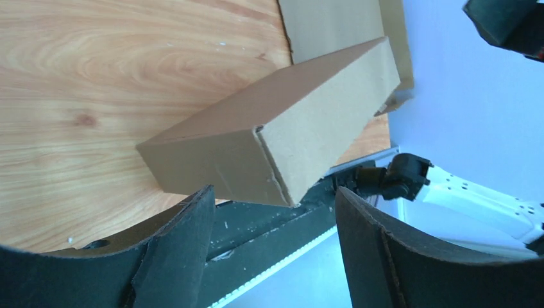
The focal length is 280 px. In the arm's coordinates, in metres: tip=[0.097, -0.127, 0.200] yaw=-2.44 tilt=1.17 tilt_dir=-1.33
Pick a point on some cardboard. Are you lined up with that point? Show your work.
Cardboard: pixel (259, 144)
Going straight down, the gripper lands at: (134, 181)
Gap right in the picture ≈ 0.009 m
Gap up in the picture ≈ 0.026 m
Picture right, in the arm's axes = (cos(yaw), sin(yaw)) = (cos(-2.44), sin(-2.44)) = (-0.764, -0.645)
Picture up, in the arm's axes = (-sin(yaw), cos(yaw)) = (0.645, -0.764)
Move = gap right · picture right + gap up · picture up = 0.009 · (-0.764, -0.645) + 0.026 · (0.645, -0.764) = (0.010, -0.026) m
Target = tip + move = (0.097, -0.127) + (0.010, -0.026) = (0.107, -0.153) m
Length of the move = √(0.010² + (-0.026)²) = 0.028 m
Lined up (within 0.02 m)? 0.028 ≥ 0.02, so no
